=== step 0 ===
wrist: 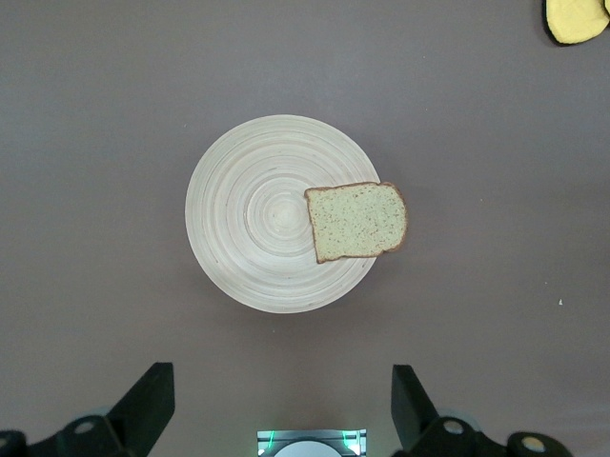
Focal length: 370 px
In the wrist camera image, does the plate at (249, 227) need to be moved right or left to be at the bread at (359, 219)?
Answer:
Right
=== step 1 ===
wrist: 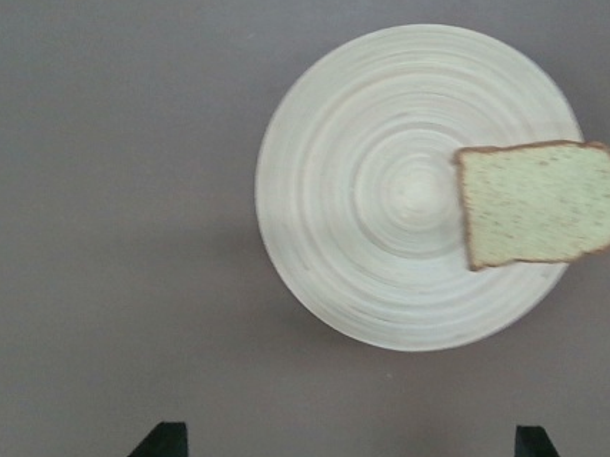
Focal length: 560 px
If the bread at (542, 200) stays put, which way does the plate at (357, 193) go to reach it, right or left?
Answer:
Right
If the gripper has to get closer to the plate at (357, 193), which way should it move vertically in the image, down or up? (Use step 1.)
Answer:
Up
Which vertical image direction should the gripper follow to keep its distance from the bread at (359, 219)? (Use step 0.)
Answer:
Down
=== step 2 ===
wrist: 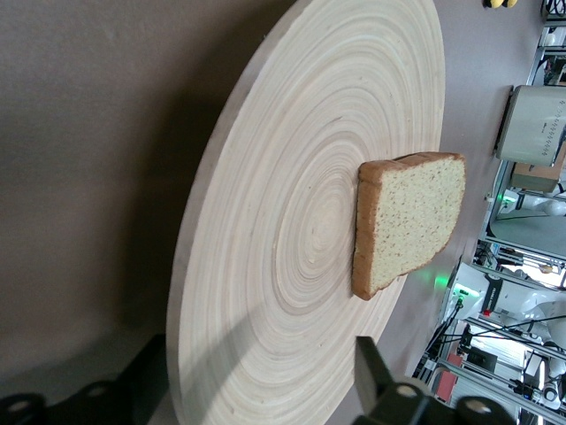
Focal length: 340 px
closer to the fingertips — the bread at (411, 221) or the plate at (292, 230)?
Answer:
The plate
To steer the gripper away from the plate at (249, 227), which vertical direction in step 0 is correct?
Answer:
Down
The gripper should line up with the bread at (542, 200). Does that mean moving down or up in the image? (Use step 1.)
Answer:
Up
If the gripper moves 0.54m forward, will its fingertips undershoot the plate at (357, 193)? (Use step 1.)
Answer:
No
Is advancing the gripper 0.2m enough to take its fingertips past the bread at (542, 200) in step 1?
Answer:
No
